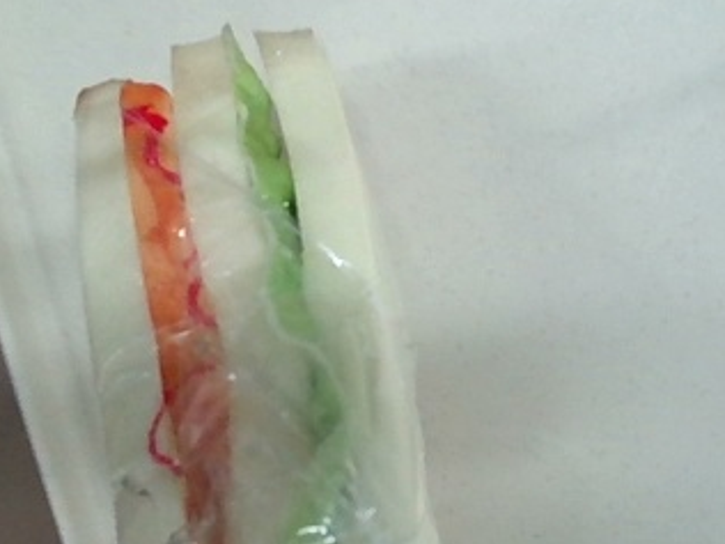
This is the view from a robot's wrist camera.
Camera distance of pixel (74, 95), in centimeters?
Approximately 22 centimeters.

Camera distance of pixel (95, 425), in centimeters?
Approximately 23 centimeters.

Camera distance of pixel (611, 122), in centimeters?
Approximately 21 centimeters.

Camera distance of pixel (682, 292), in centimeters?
Approximately 21 centimeters.

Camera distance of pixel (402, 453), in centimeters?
Approximately 12 centimeters.

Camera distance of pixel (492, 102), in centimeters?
Approximately 21 centimeters.

